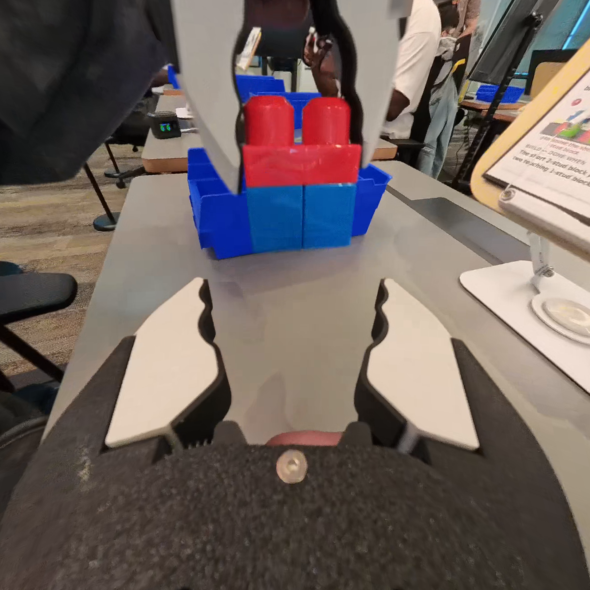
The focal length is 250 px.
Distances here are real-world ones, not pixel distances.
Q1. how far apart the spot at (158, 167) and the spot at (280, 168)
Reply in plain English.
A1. It comes to 25.5 inches.

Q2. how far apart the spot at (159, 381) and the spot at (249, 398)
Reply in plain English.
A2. It comes to 6.9 inches.

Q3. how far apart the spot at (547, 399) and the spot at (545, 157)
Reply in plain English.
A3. It comes to 9.6 inches.

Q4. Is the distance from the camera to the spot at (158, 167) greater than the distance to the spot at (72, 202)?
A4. no

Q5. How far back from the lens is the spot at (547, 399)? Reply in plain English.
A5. 9.5 inches or so.

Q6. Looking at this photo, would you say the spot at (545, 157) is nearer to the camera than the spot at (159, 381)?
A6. no

